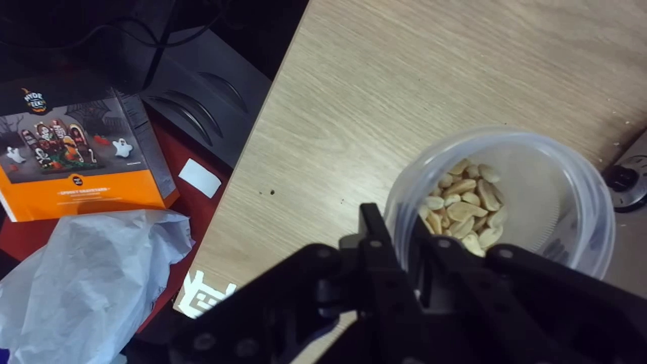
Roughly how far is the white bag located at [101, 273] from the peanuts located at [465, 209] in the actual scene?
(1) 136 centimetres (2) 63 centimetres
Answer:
2
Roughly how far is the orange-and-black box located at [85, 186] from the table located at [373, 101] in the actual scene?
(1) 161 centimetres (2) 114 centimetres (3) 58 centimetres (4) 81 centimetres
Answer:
3
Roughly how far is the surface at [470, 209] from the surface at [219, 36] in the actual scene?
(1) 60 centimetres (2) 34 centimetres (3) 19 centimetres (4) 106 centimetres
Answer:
4
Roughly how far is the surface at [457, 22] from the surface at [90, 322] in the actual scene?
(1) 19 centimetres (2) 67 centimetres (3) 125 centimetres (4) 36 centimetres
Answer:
2
